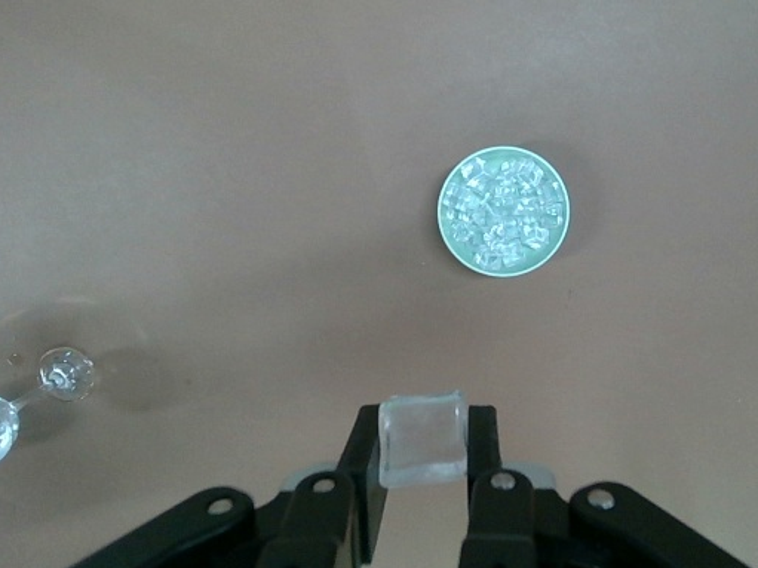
Can I get the width of the green bowl located at 502,199? Report lengths in cm. Round it.
Answer:
Approximately 13 cm
I want to know how far the green bowl located at 502,199 is from the camera. Report lengths in cm. Round it.
Answer:
Approximately 60 cm
